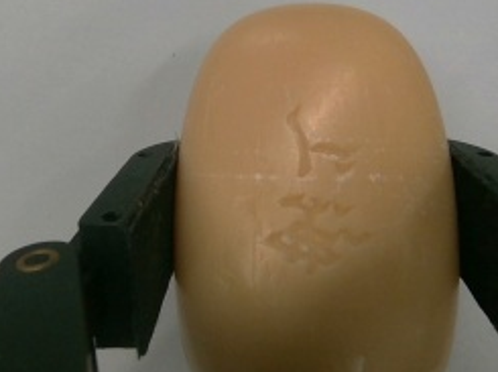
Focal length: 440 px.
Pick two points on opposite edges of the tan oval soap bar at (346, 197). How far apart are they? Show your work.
Actual size ≈ 4.9 cm
Edges: (177, 197), (452, 197)
Apparent size = 452 − 177 = 275 px
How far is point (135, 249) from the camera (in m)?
0.07
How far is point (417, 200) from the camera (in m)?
0.07
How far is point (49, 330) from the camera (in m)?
0.05
